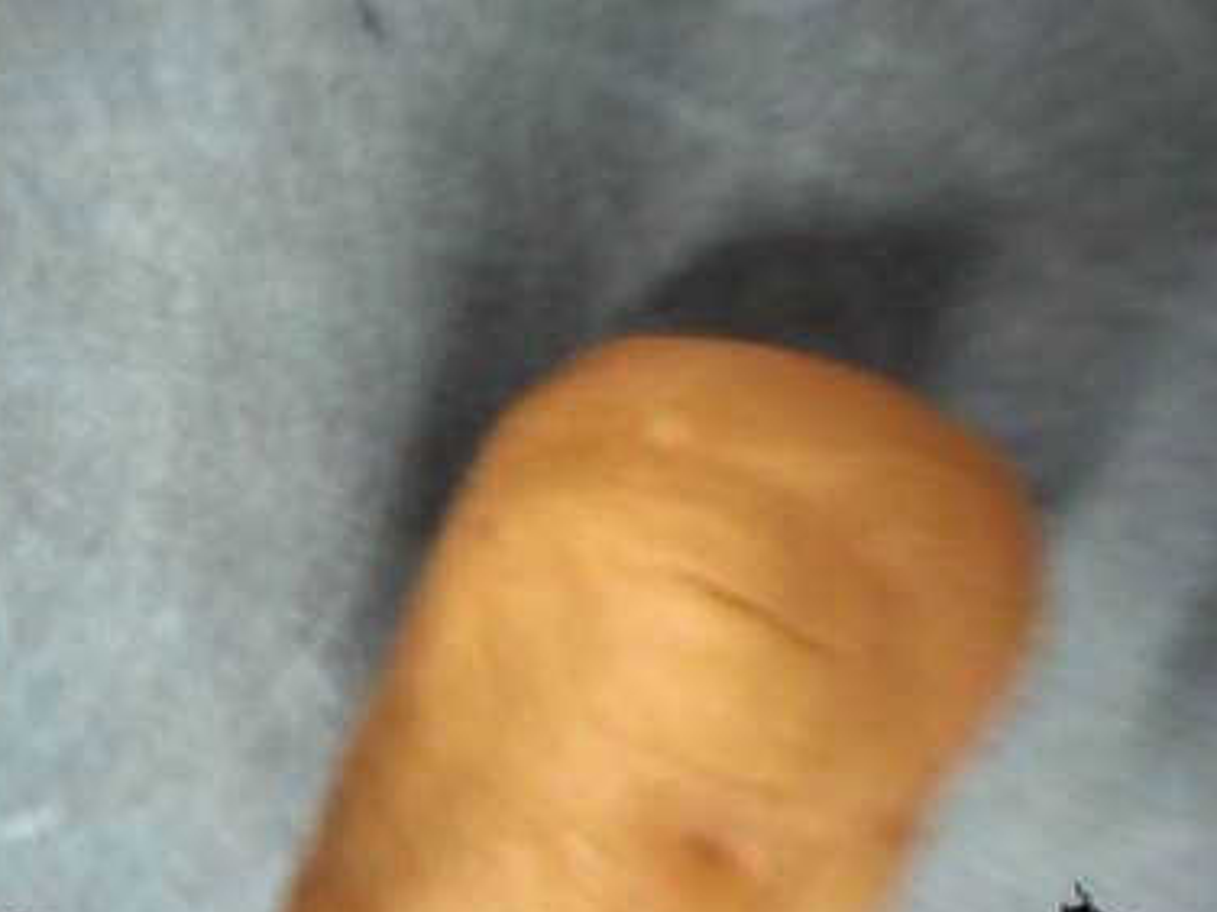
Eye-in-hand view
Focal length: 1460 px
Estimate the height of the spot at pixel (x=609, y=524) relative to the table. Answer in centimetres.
4.4cm
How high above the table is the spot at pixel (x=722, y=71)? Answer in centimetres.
0.0cm
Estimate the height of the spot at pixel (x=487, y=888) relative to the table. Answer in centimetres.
5.0cm
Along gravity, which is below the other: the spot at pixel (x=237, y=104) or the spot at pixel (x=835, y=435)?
the spot at pixel (x=237, y=104)
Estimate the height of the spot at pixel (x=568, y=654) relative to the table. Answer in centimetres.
4.7cm
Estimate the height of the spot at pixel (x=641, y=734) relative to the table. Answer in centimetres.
4.8cm
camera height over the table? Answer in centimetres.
14.6cm
